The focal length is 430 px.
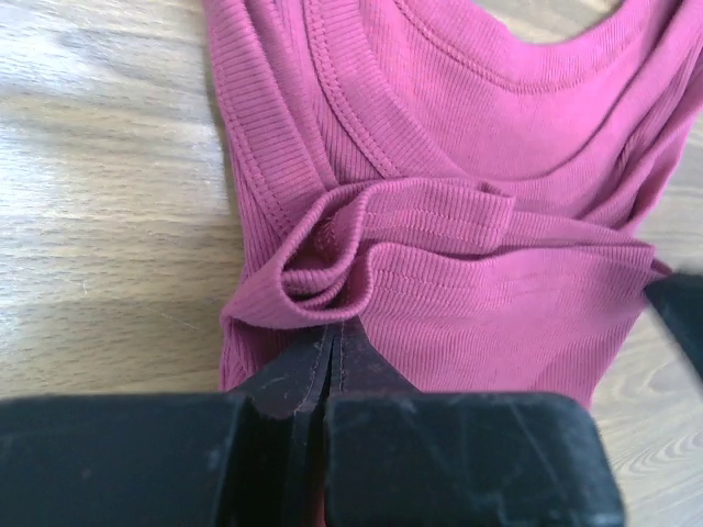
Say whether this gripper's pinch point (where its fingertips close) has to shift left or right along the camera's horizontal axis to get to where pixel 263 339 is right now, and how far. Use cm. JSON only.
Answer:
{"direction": "left", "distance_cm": 2.2}

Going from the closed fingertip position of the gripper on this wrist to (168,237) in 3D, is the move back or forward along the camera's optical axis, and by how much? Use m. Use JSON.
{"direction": "back", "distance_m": 0.025}

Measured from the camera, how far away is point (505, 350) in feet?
0.611

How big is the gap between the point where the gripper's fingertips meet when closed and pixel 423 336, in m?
0.035

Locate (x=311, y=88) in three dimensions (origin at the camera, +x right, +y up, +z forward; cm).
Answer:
(-1.3, 5.4, 12.9)

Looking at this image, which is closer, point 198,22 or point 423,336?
point 198,22

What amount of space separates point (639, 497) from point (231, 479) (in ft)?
1.316

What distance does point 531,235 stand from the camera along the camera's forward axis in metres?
0.173

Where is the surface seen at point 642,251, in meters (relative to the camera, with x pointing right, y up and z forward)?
(0.123, 0.008, 0.183)

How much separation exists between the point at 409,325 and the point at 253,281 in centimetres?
6.5

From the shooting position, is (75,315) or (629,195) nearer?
(75,315)

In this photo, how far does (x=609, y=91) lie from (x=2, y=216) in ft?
0.752

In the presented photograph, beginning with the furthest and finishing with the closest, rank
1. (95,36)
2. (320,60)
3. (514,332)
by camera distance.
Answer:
1. (514,332)
2. (320,60)
3. (95,36)

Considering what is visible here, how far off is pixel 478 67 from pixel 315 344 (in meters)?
0.116

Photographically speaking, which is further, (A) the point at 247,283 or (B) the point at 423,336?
(B) the point at 423,336

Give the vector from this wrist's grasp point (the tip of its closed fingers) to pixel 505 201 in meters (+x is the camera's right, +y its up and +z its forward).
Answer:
(0.059, 0.040, 0.002)

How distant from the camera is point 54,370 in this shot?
119 millimetres

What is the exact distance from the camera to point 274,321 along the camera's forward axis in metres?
0.112

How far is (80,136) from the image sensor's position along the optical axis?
0.357 ft

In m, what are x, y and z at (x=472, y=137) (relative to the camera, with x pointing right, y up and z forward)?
(0.045, 0.050, 0.163)

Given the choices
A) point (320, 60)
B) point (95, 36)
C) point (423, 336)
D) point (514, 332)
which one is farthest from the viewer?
point (514, 332)

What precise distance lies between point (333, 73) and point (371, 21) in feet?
0.068

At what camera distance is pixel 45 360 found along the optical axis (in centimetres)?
11.8

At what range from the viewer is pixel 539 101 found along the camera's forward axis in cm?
17.3

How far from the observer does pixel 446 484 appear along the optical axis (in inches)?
1.16

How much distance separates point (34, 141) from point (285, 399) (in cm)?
9.2

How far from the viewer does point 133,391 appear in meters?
0.131
